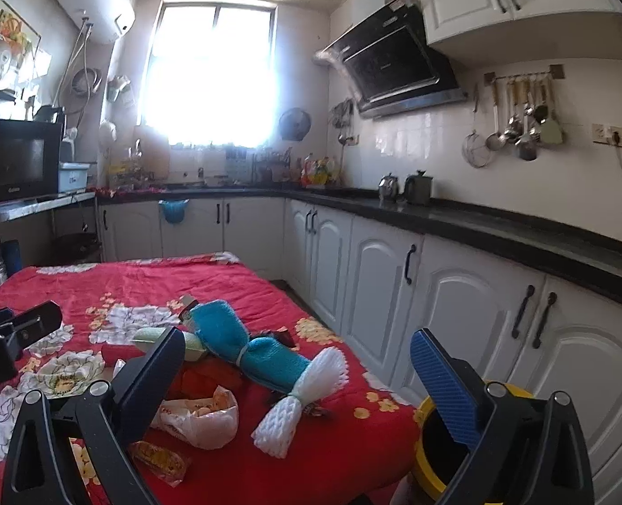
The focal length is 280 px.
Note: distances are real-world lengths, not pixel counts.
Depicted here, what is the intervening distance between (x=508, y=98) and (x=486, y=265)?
870 millimetres

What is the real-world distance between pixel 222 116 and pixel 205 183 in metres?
0.600

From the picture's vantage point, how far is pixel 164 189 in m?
1.742

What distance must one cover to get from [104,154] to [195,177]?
2.627 feet

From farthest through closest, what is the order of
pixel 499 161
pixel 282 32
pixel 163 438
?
pixel 282 32 → pixel 499 161 → pixel 163 438

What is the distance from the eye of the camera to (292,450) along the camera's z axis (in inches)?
8.65

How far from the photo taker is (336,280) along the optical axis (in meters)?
1.268

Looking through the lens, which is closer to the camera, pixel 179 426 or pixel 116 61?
pixel 179 426

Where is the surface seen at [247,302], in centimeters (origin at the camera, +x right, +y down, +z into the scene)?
(-12.8, 10.0, 53.8)

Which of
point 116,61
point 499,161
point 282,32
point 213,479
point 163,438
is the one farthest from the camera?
point 282,32

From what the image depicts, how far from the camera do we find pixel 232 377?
27.7 cm

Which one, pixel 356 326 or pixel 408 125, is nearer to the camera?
pixel 356 326

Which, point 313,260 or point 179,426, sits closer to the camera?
point 179,426

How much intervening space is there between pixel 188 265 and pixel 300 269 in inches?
39.65

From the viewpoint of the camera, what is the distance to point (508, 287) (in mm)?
500

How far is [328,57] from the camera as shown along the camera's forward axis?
156.6cm

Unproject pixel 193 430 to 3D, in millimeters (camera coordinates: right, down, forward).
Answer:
(-102, 157, 188)

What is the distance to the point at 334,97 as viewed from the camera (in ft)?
7.248

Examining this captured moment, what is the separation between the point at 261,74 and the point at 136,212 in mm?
1608

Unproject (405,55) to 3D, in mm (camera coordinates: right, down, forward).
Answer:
(502, -1023, 1093)

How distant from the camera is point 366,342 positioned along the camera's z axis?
1054mm

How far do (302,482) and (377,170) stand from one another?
183.2cm

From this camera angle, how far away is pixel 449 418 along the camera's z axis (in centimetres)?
7.1
